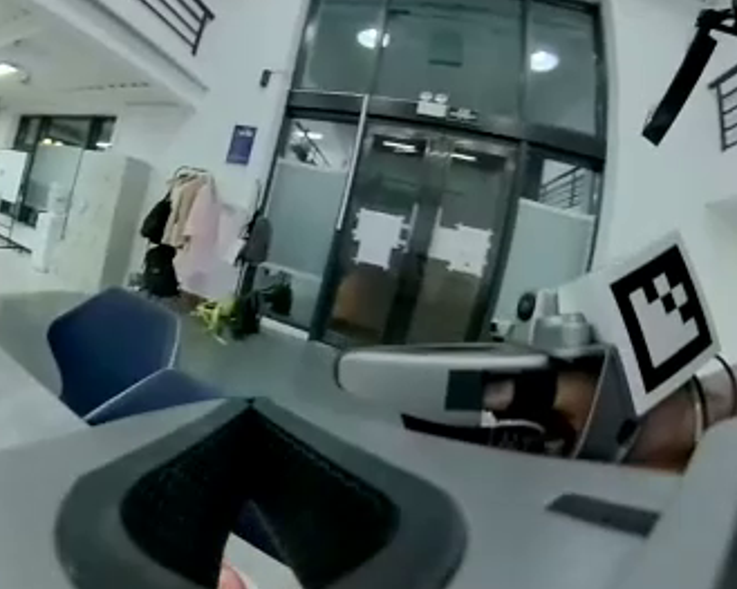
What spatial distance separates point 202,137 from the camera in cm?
342.1

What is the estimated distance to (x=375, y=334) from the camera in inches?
152.91

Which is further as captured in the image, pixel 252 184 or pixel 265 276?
pixel 265 276

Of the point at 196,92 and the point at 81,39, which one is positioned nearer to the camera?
the point at 81,39

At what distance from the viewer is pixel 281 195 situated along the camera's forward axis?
3.72 meters

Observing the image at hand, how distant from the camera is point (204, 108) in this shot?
3381 millimetres

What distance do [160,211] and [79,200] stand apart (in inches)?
57.90

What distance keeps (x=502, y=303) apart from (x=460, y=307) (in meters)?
0.46

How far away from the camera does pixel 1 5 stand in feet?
3.54

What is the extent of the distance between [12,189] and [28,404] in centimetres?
598.2

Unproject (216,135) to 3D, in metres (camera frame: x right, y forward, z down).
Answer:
(-1.719, 3.406, -1.891)

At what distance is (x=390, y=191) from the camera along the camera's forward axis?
146.05 inches

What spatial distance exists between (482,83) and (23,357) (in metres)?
5.12

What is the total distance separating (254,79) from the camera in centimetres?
331.9

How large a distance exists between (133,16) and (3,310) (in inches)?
125.31

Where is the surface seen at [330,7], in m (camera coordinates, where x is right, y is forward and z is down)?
(-0.224, 3.446, -3.627)

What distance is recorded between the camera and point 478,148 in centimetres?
361.6

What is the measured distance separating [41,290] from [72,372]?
11.810 feet

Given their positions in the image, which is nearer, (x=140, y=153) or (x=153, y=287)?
(x=153, y=287)

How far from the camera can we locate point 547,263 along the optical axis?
3731mm

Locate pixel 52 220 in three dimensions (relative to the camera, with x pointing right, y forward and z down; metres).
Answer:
(-4.246, 3.192, -0.907)
